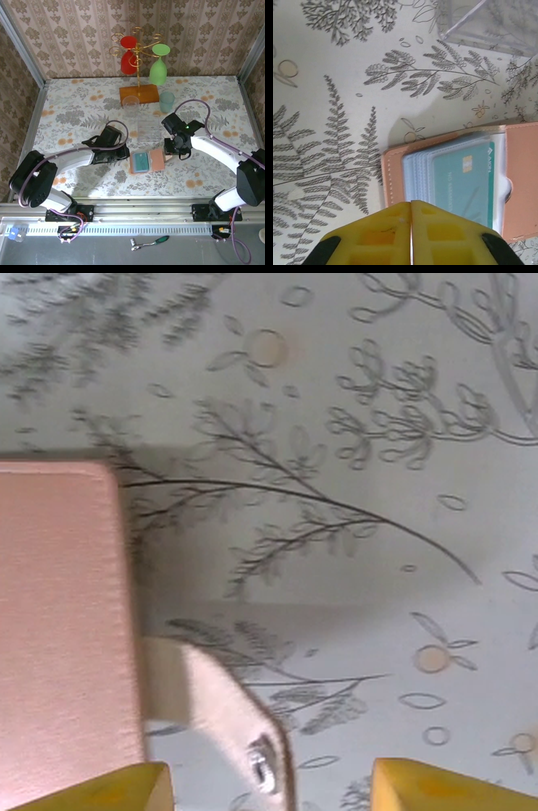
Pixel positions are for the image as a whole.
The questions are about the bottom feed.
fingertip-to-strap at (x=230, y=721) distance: 7 cm
